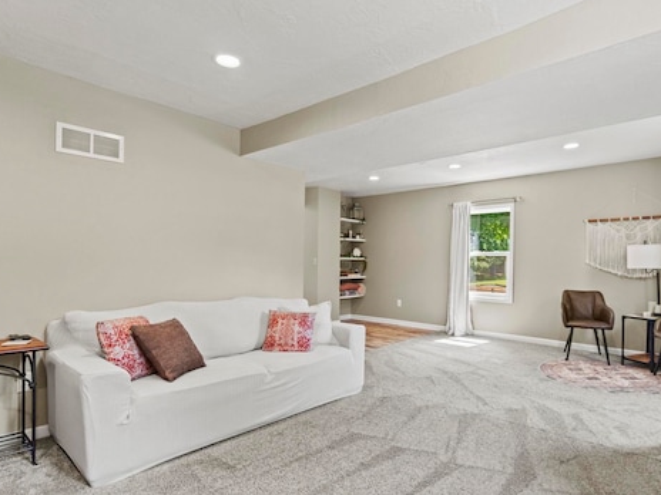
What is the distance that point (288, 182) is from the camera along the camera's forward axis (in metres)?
4.48

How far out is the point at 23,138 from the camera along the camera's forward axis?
2.90m

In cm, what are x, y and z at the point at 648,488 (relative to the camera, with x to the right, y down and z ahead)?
(165, 125, 195)

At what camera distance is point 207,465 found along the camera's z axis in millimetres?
2374

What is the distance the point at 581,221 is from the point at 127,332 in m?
5.34

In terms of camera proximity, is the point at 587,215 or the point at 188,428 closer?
the point at 188,428

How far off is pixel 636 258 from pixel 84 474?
206 inches

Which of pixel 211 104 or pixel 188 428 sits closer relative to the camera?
pixel 188 428

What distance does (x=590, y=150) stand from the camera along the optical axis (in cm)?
436

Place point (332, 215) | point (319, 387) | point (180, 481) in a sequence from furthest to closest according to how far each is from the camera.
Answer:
1. point (332, 215)
2. point (319, 387)
3. point (180, 481)

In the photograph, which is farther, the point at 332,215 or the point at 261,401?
the point at 332,215

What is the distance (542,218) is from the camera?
562 centimetres

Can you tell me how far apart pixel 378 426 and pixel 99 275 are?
232 centimetres

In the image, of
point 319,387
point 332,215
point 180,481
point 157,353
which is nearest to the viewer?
point 180,481

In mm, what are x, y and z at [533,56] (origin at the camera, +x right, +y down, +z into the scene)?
(1065, -1000, 2082)

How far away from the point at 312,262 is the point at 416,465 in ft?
15.4

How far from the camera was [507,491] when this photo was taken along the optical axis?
1.98 m

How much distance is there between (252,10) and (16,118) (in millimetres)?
1828

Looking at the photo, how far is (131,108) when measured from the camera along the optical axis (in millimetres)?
3381

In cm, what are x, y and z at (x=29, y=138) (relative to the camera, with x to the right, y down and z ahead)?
(-197, -72, 292)

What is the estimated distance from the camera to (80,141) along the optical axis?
123 inches

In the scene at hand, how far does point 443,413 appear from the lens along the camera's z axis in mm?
3075

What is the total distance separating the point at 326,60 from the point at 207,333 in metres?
2.17
